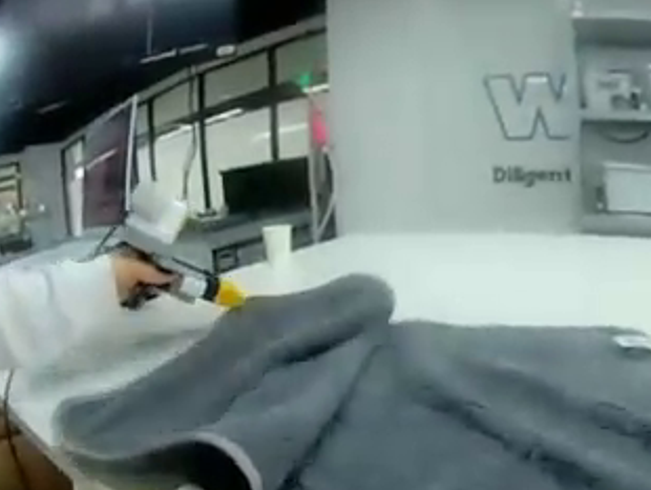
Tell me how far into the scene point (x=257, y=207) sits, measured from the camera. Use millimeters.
4058 millimeters
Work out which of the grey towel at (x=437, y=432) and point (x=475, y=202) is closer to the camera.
the grey towel at (x=437, y=432)
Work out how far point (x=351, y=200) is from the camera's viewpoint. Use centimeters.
316.7 centimeters
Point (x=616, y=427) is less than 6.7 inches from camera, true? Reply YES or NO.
NO
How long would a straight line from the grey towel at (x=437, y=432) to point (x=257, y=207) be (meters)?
3.884 meters
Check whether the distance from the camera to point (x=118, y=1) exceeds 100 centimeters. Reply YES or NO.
NO
